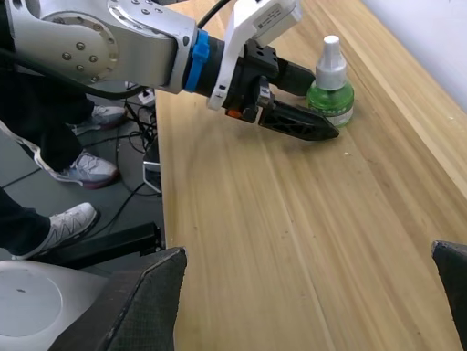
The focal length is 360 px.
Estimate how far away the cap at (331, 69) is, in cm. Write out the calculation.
Real size ~ 4.3 cm
Opposite edges: (331, 36), (331, 90)
Size in pixels = 90 - 36 = 54 px
Distance = focal length * real size / size in pixels = 360 * 4.3 / 54 = 28.7 cm
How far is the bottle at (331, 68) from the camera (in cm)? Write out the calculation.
Real size ~ 7.3 cm
Opposite edges: (331, 36), (331, 122)
Size in pixels = 122 - 36 = 86 px
Distance = focal length * real size / size in pixels = 360 * 7.3 / 86 = 30.6 cm
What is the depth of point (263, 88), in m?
0.292
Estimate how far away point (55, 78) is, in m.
0.250
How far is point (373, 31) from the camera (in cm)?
44.4
